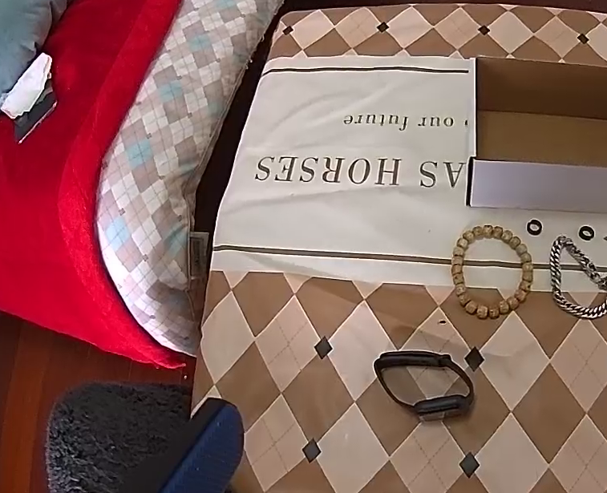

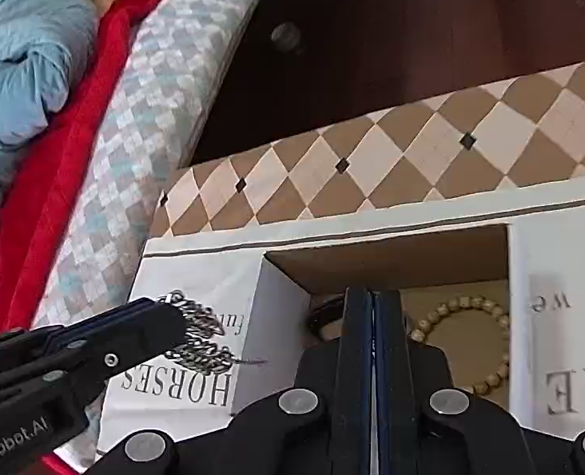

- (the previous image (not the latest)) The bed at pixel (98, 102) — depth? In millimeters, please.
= 531
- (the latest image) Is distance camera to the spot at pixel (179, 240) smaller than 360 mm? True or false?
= False.
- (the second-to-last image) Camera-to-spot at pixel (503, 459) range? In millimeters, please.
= 318
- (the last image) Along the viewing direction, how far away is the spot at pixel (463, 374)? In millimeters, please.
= 306
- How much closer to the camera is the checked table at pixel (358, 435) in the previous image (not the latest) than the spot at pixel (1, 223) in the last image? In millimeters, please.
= 360
